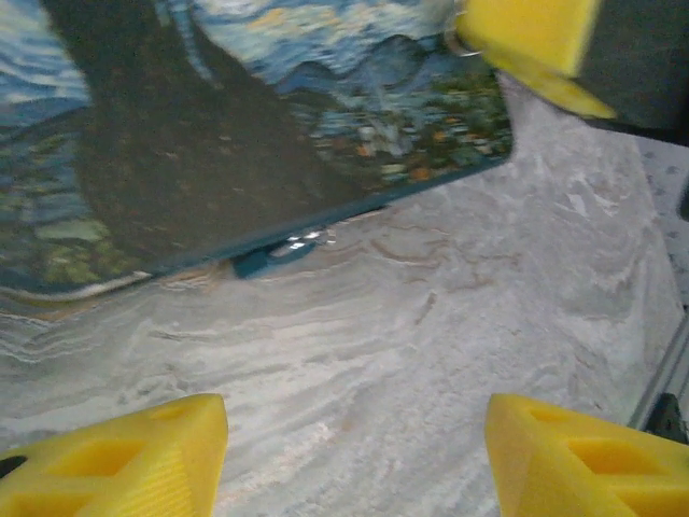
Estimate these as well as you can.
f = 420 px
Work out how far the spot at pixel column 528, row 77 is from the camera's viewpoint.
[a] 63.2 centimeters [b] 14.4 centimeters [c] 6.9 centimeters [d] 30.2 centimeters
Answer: b
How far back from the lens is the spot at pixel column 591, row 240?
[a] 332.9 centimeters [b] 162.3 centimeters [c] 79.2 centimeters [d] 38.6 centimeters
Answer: d
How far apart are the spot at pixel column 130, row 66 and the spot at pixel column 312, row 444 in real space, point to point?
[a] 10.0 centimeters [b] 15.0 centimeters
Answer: b
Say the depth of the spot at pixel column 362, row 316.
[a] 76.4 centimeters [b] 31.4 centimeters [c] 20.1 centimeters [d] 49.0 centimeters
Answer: c
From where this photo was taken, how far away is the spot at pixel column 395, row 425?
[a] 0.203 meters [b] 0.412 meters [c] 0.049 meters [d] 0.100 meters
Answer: a
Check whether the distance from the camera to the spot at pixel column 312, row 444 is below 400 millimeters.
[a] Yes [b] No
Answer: a
